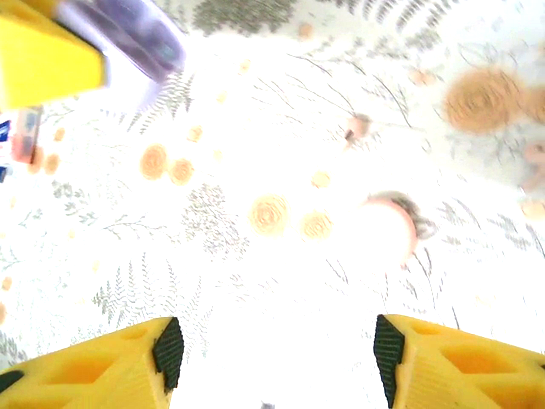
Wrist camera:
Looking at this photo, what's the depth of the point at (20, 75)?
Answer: Around 120 millimetres.
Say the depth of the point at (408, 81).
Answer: Roughly 244 millimetres from the viewpoint.
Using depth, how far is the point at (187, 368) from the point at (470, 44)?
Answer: About 338 millimetres.
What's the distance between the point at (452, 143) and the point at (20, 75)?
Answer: About 238 millimetres.
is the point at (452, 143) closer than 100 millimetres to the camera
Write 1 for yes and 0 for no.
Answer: 0
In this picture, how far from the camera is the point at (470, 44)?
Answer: It's 229 millimetres away.
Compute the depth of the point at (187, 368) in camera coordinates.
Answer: Around 288 millimetres.
